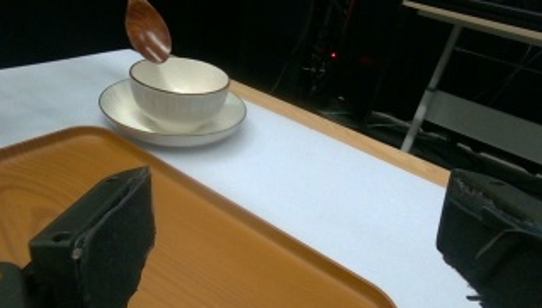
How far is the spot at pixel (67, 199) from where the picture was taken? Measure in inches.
12.5 inches.
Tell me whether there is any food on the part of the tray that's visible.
No, it's empty.
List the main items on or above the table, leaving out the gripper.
A bowl, a saucer, a wooden spoon and a brown tray.
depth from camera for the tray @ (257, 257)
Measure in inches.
11.9 inches.
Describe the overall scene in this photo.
A white bowl with a dark rim sits on a matching saucer on a white tabletop, with a brown wooden spoon just above it. A brown wood-look tray lies in front, and black gripper fingers show at both sides. The background is dark, with another piece of furniture at the upper right.
